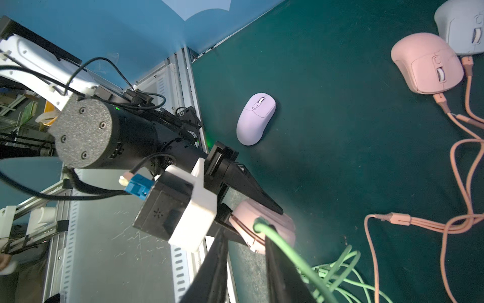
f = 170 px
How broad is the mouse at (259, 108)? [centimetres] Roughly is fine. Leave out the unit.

6

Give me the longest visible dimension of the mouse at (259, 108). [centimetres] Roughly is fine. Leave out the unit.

11

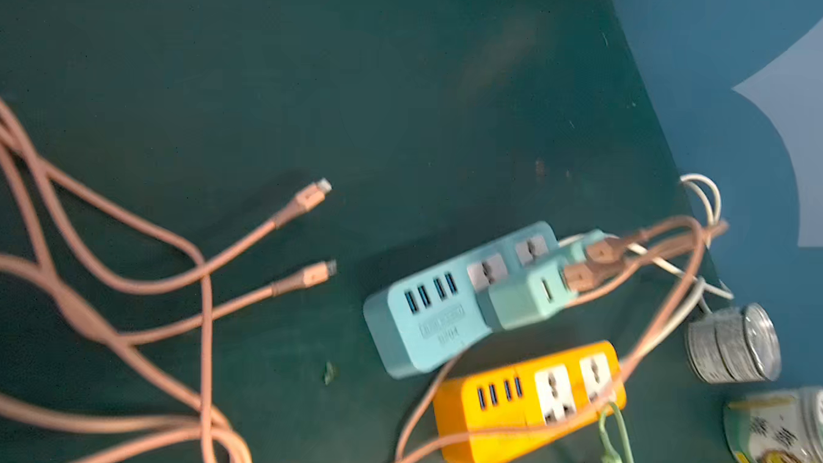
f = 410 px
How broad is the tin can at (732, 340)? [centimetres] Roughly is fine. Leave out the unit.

9

